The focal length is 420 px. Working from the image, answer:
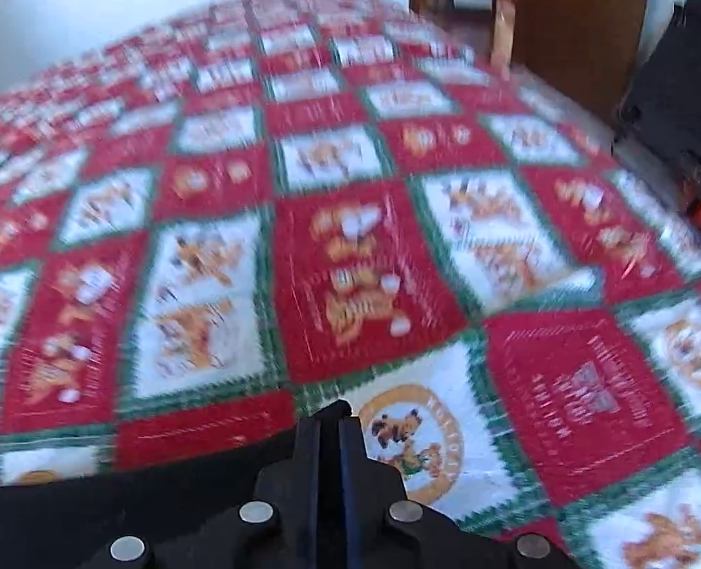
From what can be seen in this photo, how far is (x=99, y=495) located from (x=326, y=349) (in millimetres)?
139

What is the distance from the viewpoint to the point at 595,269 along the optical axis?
0.782 feet

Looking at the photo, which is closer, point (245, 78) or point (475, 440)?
point (475, 440)

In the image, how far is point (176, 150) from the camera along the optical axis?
36.0 cm

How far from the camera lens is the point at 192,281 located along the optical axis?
0.250 m

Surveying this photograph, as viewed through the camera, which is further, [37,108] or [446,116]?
[37,108]

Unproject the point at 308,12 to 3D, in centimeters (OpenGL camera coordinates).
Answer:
(-7.2, 53.7, -69.0)

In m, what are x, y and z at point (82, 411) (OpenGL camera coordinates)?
(-0.150, -0.069, -0.190)

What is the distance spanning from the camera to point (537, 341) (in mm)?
201

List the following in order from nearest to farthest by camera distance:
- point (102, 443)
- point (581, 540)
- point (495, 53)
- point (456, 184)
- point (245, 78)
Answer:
point (581, 540), point (102, 443), point (456, 184), point (245, 78), point (495, 53)

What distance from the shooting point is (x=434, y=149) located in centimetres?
33.3

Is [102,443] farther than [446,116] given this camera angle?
No

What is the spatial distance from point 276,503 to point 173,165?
336 mm

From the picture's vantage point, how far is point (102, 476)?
0.539 feet

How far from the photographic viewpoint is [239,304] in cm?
23.6

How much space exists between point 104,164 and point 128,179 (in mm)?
59

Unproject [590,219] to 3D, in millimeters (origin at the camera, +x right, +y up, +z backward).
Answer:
(181, 52, -275)

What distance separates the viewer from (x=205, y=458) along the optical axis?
174mm

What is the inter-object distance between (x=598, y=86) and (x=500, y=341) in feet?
7.082

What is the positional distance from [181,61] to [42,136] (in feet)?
0.848

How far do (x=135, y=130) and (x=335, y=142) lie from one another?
9.41 inches

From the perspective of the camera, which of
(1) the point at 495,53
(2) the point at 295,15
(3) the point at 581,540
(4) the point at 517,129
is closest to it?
(3) the point at 581,540

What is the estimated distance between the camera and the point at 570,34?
1697mm
